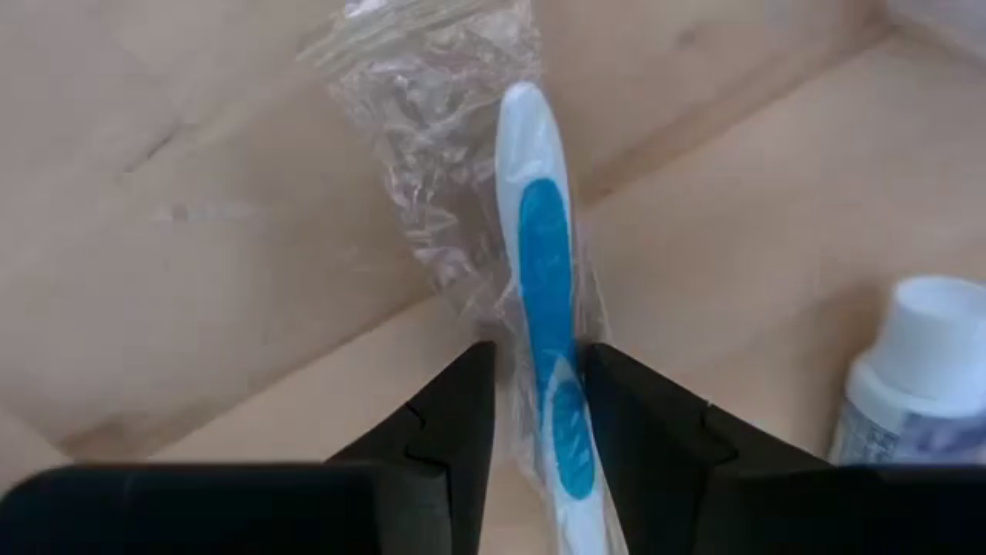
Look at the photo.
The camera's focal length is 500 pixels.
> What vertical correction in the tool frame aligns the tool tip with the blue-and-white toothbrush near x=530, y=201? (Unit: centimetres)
up: 3.8
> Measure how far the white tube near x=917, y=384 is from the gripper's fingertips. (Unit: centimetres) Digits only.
7.3
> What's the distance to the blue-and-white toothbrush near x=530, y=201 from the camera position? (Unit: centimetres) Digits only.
9.3
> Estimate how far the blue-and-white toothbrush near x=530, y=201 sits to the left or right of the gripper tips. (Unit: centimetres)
left: 0.4
